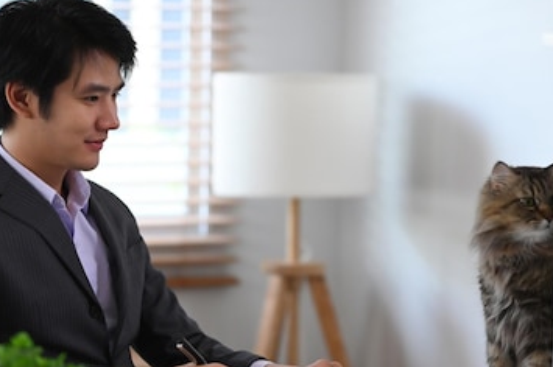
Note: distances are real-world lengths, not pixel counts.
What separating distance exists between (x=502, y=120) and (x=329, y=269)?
3.84 feet

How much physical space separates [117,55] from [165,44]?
2.22 metres

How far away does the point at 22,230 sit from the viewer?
2538mm

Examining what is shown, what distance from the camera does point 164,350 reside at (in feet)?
9.31

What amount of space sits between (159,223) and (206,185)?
214 millimetres

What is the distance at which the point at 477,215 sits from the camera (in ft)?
8.44

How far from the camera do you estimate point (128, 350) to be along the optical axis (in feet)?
8.98

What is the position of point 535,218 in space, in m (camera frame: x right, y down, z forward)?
(0.42, 0.06, 2.47)

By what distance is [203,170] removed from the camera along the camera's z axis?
16.3 ft

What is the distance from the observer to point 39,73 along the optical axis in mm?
2601

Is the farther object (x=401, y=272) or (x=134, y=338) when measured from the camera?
(x=401, y=272)

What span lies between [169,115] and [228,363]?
2.28 m

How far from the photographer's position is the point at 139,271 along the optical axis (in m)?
2.80

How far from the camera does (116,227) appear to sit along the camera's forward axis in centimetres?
278

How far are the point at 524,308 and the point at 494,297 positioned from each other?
6cm

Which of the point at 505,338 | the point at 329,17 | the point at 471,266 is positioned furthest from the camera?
the point at 329,17

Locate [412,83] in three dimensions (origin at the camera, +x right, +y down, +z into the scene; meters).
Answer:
(0.41, -0.31, 4.68)

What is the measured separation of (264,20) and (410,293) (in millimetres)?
1019

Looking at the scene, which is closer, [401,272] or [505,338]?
[505,338]

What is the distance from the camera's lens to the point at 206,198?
16.3ft

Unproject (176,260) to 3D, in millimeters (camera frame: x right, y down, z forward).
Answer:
(-317, 245, 4875)

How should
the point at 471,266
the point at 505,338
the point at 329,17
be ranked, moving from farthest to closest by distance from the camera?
the point at 329,17, the point at 471,266, the point at 505,338

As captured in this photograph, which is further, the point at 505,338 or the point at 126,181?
the point at 126,181
